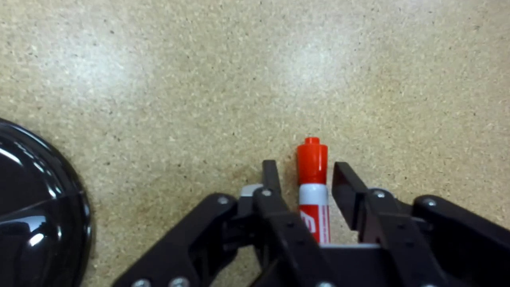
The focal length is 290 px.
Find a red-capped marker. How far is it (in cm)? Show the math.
Position in the image: (312, 150)
Edge pixels: (299, 190), (327, 189)
Span in pixels = sqrt((327 - 299)^2 + (190 - 189)^2) = 28 px
Real span ≈ 1.6 cm
Distance from the camera = focal length * real span / span in pixels = 290 * 1.6 / 28 = 16.6 cm
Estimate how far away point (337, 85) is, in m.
0.21
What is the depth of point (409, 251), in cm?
8.4
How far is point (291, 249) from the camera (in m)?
0.09
